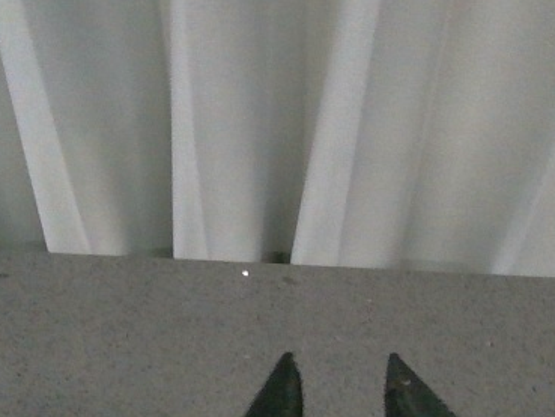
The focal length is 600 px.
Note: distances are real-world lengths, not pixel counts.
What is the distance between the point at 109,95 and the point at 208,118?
3.78 inches

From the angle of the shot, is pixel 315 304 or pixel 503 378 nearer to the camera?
pixel 503 378

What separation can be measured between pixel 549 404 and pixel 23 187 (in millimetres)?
520

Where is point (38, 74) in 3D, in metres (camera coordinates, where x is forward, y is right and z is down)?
(0.486, -0.191, -0.106)

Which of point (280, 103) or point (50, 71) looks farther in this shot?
point (280, 103)

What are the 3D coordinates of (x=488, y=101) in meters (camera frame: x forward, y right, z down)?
(0.508, 0.176, -0.089)

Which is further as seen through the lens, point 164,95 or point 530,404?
point 164,95

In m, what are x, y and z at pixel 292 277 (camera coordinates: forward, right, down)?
(0.594, 0.015, 0.069)

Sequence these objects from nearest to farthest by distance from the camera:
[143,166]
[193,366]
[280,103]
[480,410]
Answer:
[480,410] → [193,366] → [280,103] → [143,166]

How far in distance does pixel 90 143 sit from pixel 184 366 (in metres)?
0.216

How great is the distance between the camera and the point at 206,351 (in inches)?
19.80

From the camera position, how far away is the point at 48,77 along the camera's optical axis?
1.609 ft

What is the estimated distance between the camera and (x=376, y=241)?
0.590 m

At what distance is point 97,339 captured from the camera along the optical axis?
0.514 metres

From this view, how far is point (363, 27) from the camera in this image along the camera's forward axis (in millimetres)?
456

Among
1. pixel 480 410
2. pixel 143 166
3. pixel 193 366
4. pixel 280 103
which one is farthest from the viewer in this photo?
pixel 143 166

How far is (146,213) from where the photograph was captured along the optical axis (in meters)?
0.619

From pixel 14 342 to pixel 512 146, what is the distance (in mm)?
464

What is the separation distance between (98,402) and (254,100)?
273 mm

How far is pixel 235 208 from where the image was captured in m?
0.570

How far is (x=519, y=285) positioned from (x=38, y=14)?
0.492m

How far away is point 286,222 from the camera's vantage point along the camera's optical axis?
1.983 ft

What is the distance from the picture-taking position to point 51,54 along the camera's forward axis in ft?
1.588
